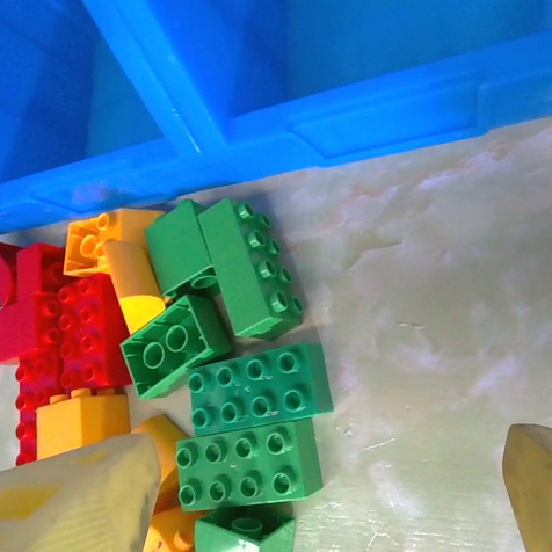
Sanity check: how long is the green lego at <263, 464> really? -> Roughly 6.6 cm
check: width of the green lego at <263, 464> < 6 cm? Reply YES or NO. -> YES
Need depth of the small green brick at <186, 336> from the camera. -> Roughly 21.6 cm
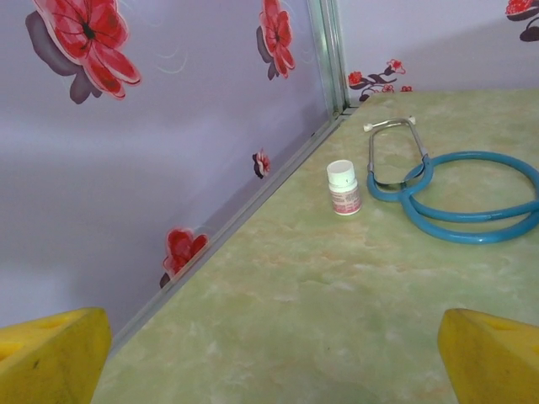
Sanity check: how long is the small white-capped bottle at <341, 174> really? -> Roughly 5.4 cm
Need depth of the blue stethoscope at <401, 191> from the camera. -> Roughly 32.3 cm
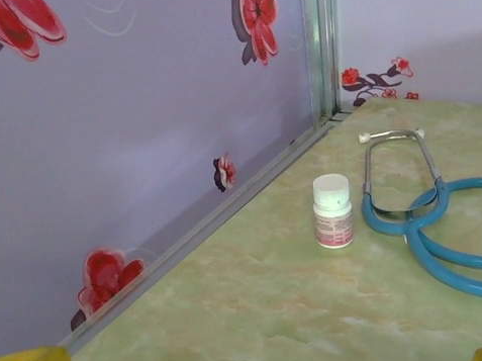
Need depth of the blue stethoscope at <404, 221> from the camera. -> Roughly 30.8 cm
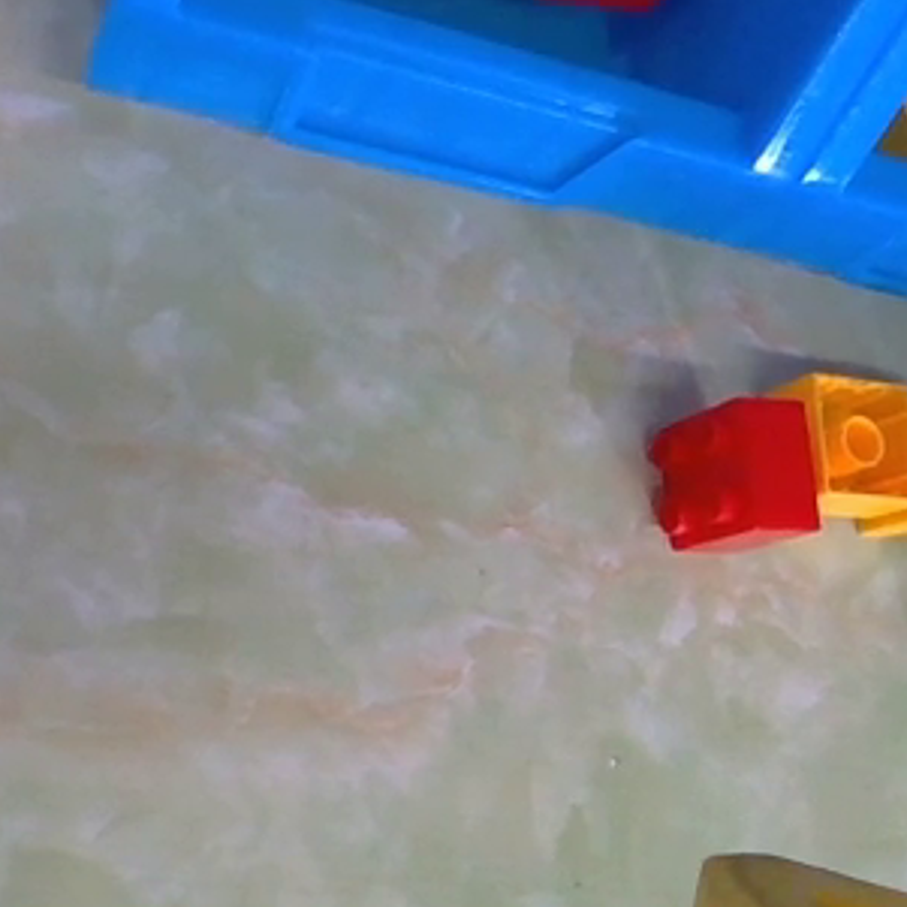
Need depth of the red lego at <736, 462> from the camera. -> Roughly 27.2 cm
